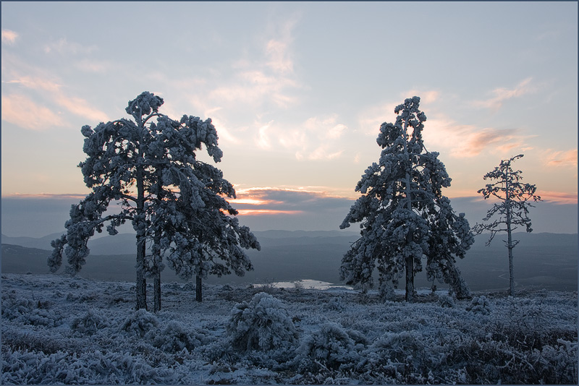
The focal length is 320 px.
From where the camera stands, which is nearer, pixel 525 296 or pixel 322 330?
pixel 322 330

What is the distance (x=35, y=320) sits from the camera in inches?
474

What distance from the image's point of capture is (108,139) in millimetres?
16516

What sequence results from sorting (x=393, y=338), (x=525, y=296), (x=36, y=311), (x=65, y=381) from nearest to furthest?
(x=65, y=381)
(x=393, y=338)
(x=36, y=311)
(x=525, y=296)

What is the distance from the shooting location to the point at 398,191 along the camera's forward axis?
1914cm

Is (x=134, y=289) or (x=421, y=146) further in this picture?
(x=134, y=289)

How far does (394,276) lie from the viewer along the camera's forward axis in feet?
63.5

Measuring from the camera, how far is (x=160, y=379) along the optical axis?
623 cm

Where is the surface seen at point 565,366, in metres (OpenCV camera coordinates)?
(4.91, 3.10, 5.63)

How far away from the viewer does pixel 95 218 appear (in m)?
16.2

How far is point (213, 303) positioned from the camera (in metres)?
19.6

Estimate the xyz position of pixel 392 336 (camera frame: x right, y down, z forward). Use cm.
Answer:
(238, 332, 731)

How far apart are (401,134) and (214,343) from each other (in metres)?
16.1

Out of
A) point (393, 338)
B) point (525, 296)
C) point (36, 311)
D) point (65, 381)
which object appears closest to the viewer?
point (65, 381)

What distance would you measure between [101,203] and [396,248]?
53.4 feet

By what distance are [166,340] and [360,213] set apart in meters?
13.4

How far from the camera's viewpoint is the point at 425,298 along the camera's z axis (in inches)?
870

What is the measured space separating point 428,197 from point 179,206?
14097 millimetres

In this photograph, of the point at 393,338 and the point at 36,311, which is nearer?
the point at 393,338

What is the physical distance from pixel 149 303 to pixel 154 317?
436 inches

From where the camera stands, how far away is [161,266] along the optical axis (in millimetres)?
15172

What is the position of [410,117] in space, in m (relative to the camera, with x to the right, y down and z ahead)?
(7.46, -4.65, 19.48)

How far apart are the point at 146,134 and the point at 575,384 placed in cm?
1794
